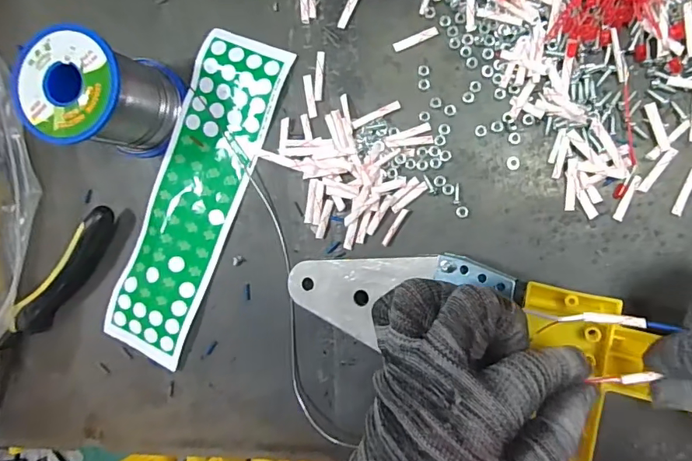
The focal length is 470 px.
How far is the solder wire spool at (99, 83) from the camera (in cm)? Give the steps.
Endpoints: (13, 67), (176, 122)
True size ≈ 10.6 cm
Size in pixels = √((176 - 13)² + (122 - 67)²) = 172 px
Depth = focal length · true size / size in pixels = 470 · 10.6 / 172 = 29.0 cm
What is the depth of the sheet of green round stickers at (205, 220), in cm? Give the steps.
Endpoints: (255, 40), (138, 353)
True size ≈ 22.2 cm
Size in pixels = √((255 - 138)² + (353 - 40)²) = 334 px
Depth = focal length · true size / size in pixels = 470 · 22.2 / 334 = 31.2 cm
